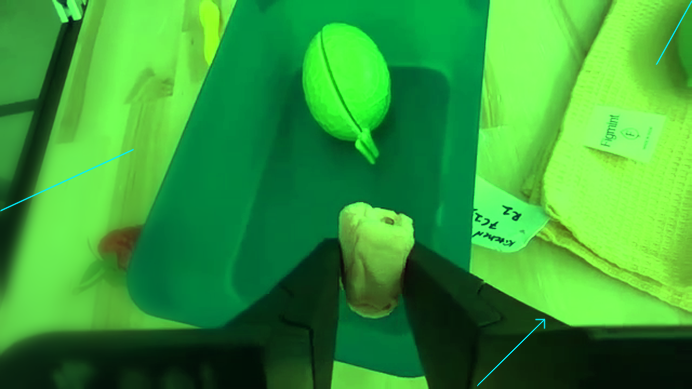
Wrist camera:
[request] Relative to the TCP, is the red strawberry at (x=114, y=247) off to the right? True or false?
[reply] False
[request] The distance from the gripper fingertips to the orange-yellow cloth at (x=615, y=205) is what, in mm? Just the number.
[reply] 138
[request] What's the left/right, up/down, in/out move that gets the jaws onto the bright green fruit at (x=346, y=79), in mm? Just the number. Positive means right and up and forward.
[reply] -10, 47, 92
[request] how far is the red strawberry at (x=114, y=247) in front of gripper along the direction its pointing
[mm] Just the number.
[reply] 64
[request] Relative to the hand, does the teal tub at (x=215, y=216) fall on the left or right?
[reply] left
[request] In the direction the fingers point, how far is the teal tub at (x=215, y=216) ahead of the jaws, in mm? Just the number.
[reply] 68
